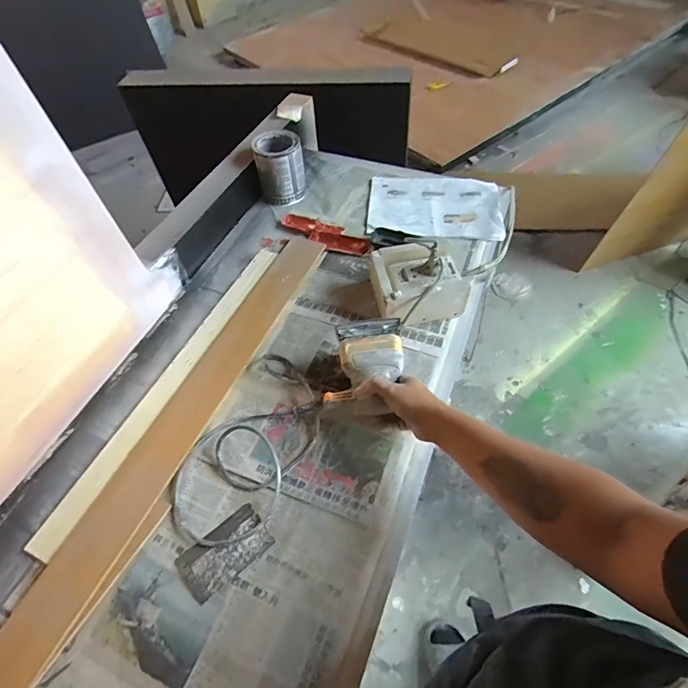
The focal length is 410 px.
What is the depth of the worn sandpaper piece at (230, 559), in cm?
56.3
